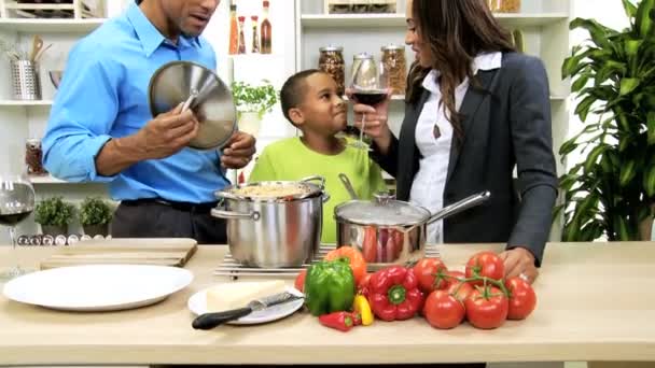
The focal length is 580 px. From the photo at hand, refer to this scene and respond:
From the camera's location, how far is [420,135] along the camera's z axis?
1.63 metres

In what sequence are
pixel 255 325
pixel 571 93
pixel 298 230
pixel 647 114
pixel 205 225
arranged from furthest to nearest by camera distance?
pixel 571 93, pixel 647 114, pixel 205 225, pixel 298 230, pixel 255 325

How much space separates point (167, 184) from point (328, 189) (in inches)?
22.0

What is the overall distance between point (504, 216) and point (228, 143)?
30.7 inches

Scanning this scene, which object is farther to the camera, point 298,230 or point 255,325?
point 298,230

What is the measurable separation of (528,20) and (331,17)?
1.05m

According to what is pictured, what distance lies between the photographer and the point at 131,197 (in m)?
1.61

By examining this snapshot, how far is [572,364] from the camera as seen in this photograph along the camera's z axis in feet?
8.32

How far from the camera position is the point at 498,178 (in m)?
1.55

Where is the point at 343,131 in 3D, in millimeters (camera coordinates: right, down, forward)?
(56, -188, 2107)

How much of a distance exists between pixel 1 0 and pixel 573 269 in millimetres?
2936

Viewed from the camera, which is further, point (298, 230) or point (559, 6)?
point (559, 6)

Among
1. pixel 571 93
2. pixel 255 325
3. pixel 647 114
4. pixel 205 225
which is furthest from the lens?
pixel 571 93

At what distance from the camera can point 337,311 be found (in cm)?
99

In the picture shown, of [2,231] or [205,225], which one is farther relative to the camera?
[2,231]

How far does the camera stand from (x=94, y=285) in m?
1.11

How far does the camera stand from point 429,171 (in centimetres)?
161

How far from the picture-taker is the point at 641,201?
8.50 ft

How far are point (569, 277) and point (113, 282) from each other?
3.02 feet

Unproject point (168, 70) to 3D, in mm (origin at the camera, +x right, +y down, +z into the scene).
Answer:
(-364, -260, 1337)

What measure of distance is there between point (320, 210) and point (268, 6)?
6.73 feet

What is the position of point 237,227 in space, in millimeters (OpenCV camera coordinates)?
(-181, 88, 1177)

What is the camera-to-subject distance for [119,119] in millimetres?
1616
